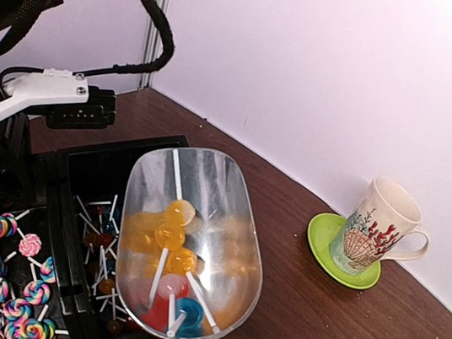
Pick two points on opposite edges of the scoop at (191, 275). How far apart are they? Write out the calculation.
Real size ~ 6.0 cm
Endpoints: (117, 275), (261, 275)
Size in the image = 261 - 117 = 144 px
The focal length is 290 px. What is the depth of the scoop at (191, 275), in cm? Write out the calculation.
Distance = focal length * real size / size in the image = 290 * 6.0 / 144 = 12.1 cm
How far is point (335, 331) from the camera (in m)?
0.32
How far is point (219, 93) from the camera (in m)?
0.61
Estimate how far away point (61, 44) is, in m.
0.49
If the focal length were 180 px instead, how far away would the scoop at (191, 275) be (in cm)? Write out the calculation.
Distance = focal length * real size / size in the image = 180 * 6.0 / 144 = 7.5 cm
